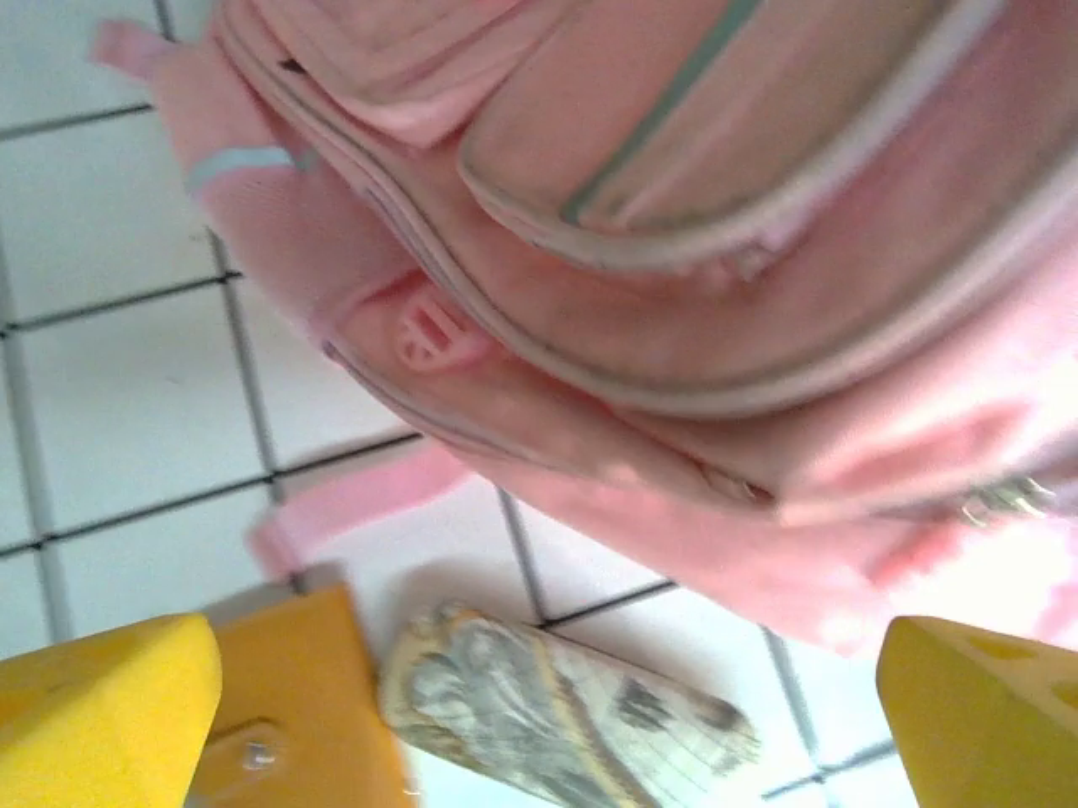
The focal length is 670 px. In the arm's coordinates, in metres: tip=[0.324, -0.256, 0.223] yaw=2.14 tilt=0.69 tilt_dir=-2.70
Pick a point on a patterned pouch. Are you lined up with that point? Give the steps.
Patterned pouch: pixel (556, 716)
Going straight down, the gripper lands at: (494, 586)
Error right in the picture: about 0.023 m
Error up in the picture: about -0.048 m
Picture right, in the arm's axes = (cos(yaw), sin(yaw)) = (cos(2.14), sin(2.14)) = (-0.539, 0.842)
Picture up, in the arm's axes = (-sin(yaw), cos(yaw)) = (-0.842, -0.539)
Move = error right * picture right + error up * picture up = 0.023 * (-0.539, 0.842) + (-0.048) * (-0.842, -0.539) = (0.028, 0.045) m
New position = tip + move = (0.324, -0.256) + (0.028, 0.045) = (0.352, -0.211) m
Length of the move = sqrt(0.028^2 + 0.045^2) = 0.053 m
Lined up (within 0.02 m)? 0.053 >= 0.02, so no
